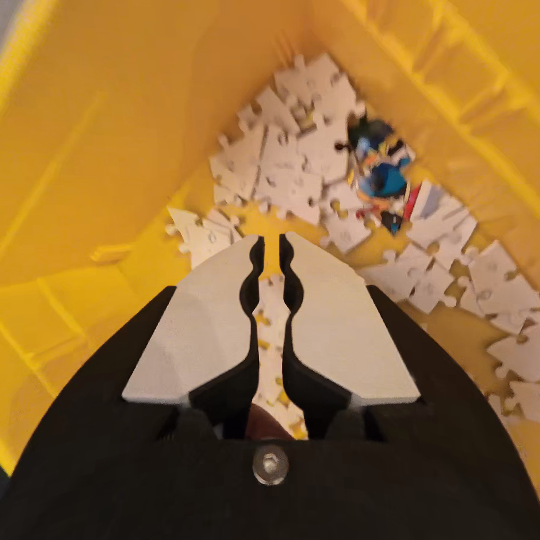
distance camera to pixel (438,426): 5.9 centimeters
pixel (178,316) camera distance: 8.4 centimeters
camera-to-pixel (232,415) distance: 7.5 centimeters
sensor-to-pixel (48,431) distance: 5.9 centimeters
greater camera distance (pixel (401,412), pixel (176,69)): pixel (176,69)
real distance pixel (176,69) to pixel (232,415): 12.4 centimeters
pixel (0,128) depth estimate: 9.0 centimeters
